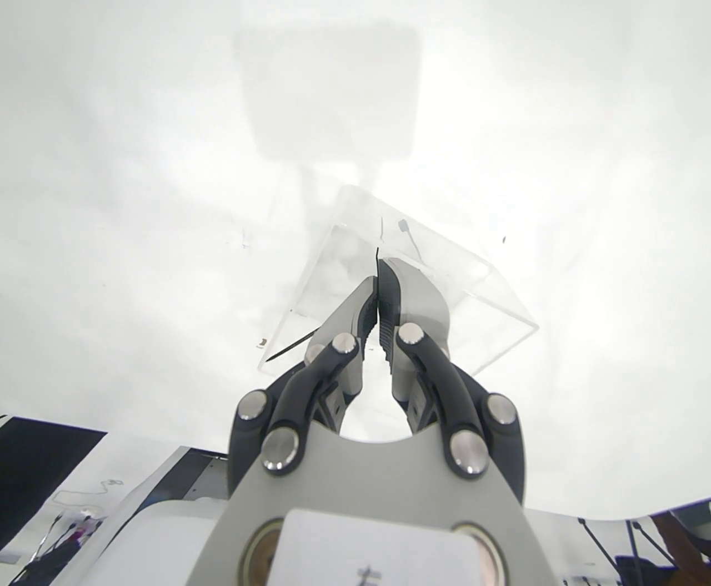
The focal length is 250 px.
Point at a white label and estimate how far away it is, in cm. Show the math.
Position in the image: (322, 548)
Opposite edges: (278, 547), (477, 547)
Span in the image = 477 - 278 = 199 px
True span: about 3.6 cm
Depth = focal length * true span / span in the image = 250 * 3.6 / 199 = 4.5 cm
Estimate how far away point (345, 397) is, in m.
0.084
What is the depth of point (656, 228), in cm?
11.6
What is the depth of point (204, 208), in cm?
12.3
